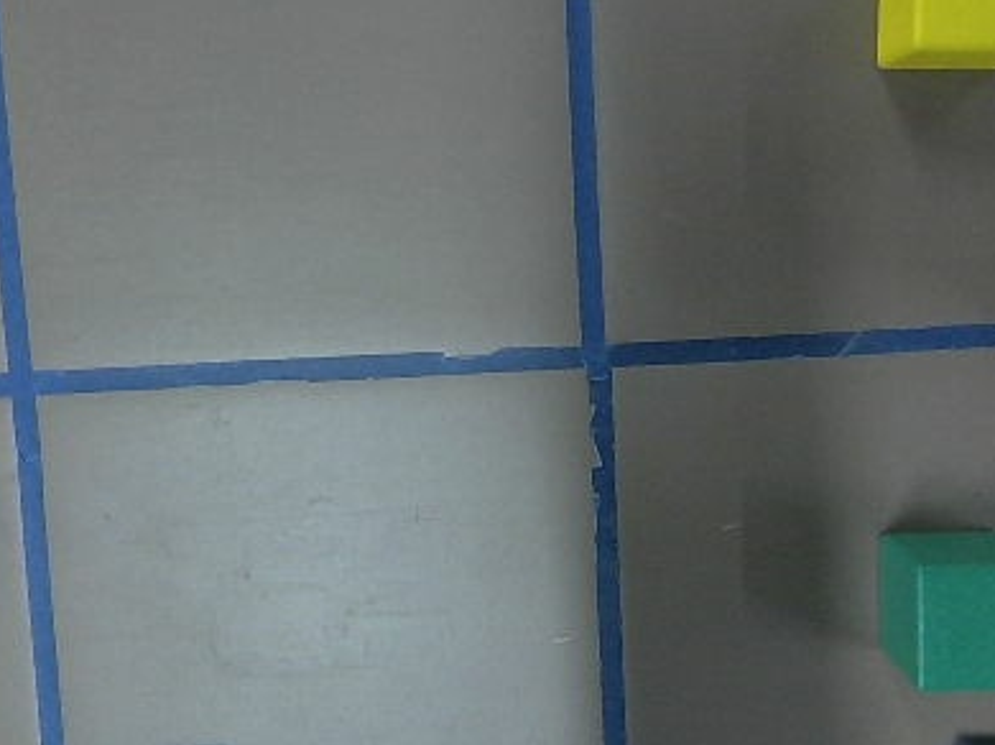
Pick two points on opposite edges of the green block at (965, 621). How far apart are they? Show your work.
Actual span ~ 6.2 cm
Edge pixels: (965, 531), (965, 690)
Apparent span = 690 - 531 = 159 px
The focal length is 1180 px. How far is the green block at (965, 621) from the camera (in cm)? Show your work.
Depth = focal length * actual span / apparent span = 1180 * 6.2 / 159 = 46.0 cm
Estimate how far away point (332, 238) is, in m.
0.483
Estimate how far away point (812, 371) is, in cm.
48.3
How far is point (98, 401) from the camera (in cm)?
49.2
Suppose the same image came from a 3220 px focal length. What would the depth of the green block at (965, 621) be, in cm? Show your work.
Depth = focal length * actual span / apparent span = 3220 * 6.2 / 159 = 125.6 cm
